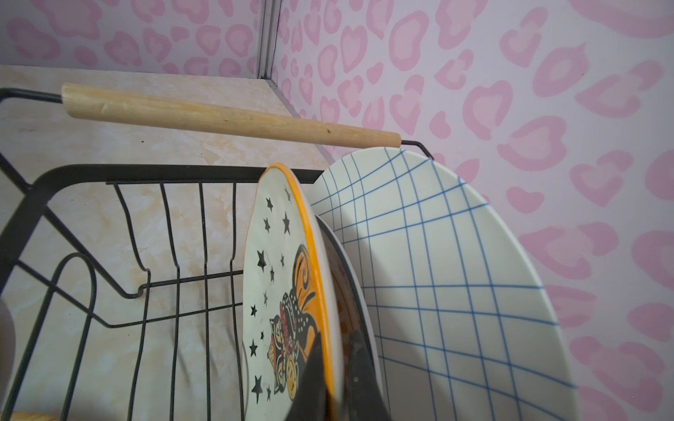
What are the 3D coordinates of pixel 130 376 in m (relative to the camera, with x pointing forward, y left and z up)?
(0.217, 0.189, -0.142)

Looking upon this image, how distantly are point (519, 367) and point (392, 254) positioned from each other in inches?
3.13

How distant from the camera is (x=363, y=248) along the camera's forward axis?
18.1 cm

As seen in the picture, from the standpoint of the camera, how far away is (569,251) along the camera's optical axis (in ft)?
0.90

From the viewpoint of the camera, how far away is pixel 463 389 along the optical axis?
0.385 feet

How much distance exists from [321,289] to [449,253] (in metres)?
0.08

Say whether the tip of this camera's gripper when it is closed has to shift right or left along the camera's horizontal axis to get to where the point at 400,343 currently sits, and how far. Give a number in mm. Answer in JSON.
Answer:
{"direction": "right", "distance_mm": 42}

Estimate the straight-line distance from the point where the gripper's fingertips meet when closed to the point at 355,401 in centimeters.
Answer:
3.6

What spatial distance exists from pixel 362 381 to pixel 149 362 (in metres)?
0.26

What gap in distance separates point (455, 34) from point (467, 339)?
1.173 feet

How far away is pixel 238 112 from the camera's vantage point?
17.3 cm

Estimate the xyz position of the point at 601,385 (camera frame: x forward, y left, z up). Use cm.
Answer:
(27.8, -31.5, -19.2)

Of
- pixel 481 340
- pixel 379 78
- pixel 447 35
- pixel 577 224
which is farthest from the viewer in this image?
pixel 379 78

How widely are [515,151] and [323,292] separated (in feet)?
1.08

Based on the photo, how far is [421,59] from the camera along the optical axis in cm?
35.5

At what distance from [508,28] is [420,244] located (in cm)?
29.6

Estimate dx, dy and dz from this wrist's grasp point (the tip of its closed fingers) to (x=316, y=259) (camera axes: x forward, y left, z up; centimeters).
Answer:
(-1.3, 0.5, 3.5)

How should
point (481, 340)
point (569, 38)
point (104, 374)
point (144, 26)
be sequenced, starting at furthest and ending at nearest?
point (144, 26)
point (569, 38)
point (104, 374)
point (481, 340)

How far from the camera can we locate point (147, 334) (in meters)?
0.24

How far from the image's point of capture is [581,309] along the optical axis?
27.7 cm

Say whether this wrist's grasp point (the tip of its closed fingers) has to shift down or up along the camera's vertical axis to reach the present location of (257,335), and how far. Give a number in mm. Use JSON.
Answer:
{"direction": "down", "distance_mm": 40}

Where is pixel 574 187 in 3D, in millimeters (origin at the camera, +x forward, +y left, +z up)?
(260, -264, 25)

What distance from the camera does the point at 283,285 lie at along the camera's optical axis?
146 millimetres

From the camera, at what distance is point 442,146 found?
360 mm

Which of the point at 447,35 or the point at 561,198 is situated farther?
the point at 447,35

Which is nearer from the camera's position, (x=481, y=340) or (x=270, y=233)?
(x=481, y=340)

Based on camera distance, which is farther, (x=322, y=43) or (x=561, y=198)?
(x=322, y=43)
